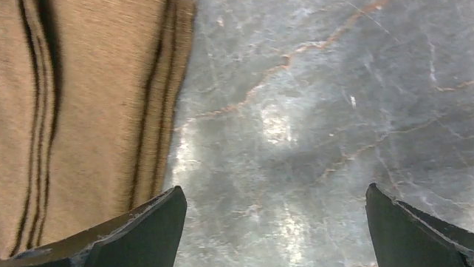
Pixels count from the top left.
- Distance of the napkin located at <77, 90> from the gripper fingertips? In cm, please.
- ~16.3 cm
